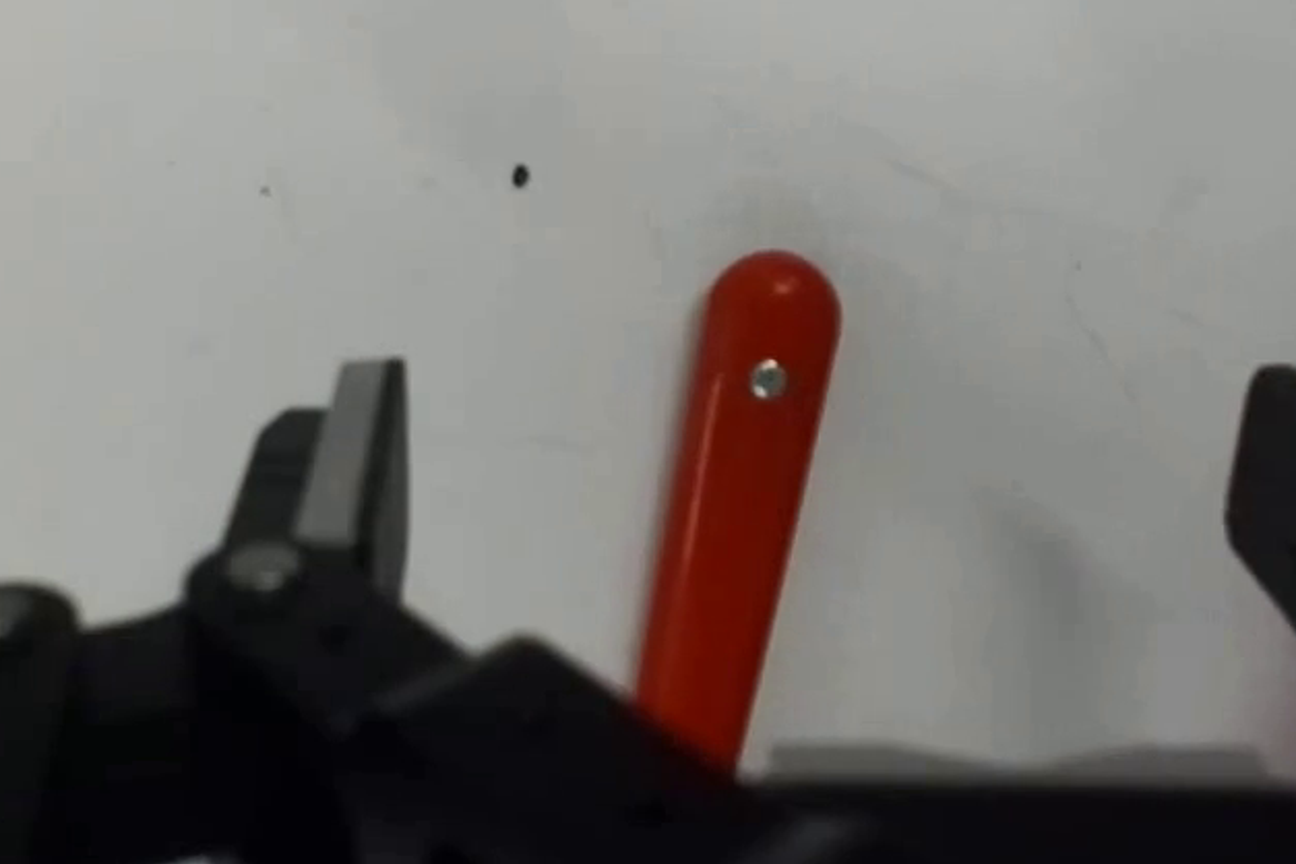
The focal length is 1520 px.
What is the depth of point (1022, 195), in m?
0.210
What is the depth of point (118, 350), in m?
0.212
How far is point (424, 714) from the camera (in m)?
0.094
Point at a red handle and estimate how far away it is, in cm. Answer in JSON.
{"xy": [772, 309], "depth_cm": 20.4}
